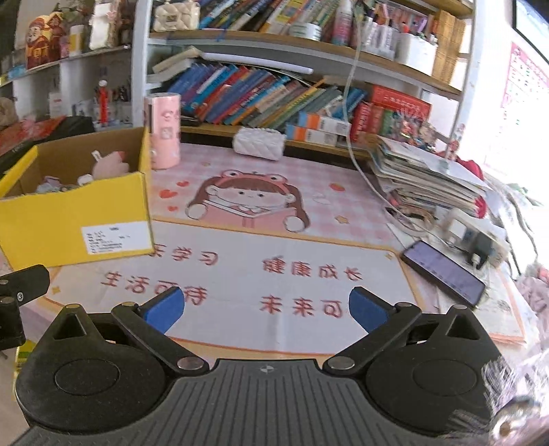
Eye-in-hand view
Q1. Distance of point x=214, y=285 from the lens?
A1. 29.3 centimeters

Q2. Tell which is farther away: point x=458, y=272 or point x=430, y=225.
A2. Point x=430, y=225

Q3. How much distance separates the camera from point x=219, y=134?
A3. 68.3 centimeters

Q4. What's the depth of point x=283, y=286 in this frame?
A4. 30.6 centimeters

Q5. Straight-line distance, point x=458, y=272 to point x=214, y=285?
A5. 38.0 centimeters

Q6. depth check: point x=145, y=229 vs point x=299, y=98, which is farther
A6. Point x=299, y=98

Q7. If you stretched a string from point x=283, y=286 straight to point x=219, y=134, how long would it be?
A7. 52.7 centimeters

